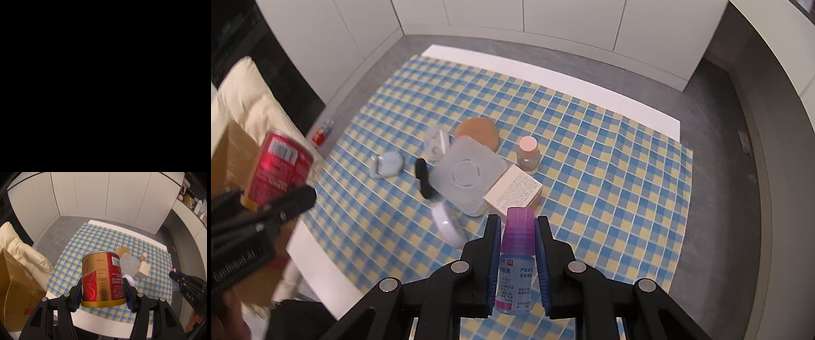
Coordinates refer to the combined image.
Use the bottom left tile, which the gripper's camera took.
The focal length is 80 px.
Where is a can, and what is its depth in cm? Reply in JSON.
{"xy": [102, 279], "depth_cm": 8.1}
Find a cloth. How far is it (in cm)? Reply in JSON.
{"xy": [103, 236], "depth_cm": 39.4}
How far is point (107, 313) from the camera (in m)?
0.23
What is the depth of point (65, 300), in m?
0.07
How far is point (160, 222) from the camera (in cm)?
88.2
